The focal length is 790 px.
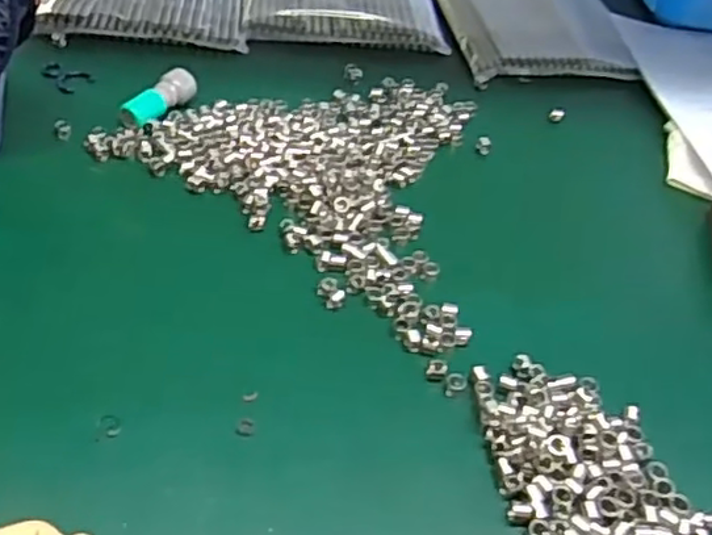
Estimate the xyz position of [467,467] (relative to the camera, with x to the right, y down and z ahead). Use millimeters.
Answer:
(56, 101, 409)

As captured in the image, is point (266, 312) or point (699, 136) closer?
point (266, 312)

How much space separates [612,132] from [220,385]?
41.1 centimetres

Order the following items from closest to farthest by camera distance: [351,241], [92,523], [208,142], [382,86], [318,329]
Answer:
1. [92,523]
2. [318,329]
3. [351,241]
4. [208,142]
5. [382,86]

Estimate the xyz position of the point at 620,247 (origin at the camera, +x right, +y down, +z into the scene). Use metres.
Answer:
(0.194, -0.015, 0.577)

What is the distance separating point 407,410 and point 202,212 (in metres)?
0.193

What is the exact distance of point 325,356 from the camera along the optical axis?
445 mm

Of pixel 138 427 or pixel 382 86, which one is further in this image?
pixel 382 86

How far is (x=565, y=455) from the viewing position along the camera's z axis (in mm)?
400

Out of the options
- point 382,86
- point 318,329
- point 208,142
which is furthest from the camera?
point 382,86

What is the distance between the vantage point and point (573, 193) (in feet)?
2.012

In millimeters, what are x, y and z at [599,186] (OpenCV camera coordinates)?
(192, -64, 617)

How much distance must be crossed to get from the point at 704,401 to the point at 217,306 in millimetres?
291

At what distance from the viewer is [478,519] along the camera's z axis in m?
0.392

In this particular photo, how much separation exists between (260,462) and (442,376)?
0.360 feet

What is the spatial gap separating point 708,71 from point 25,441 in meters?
0.678

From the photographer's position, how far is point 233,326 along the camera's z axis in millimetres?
449

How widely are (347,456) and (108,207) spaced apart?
0.766 ft

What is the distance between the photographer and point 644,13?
33.70 inches

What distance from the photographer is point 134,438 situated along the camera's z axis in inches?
15.53

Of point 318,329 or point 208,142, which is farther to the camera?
point 208,142

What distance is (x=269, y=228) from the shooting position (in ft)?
1.679

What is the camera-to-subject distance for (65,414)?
15.78 inches
